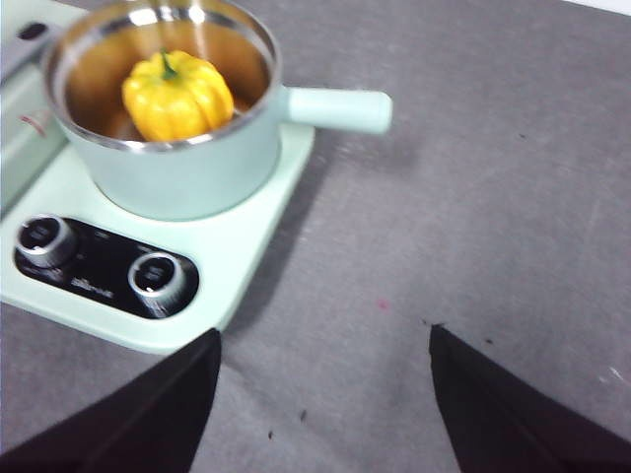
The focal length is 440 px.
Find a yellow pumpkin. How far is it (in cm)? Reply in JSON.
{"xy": [176, 95], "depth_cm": 33.4}
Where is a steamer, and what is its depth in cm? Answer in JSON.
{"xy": [197, 163], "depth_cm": 28.8}
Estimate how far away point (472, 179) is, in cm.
44.9
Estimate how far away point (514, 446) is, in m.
0.077
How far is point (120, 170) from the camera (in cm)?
29.3
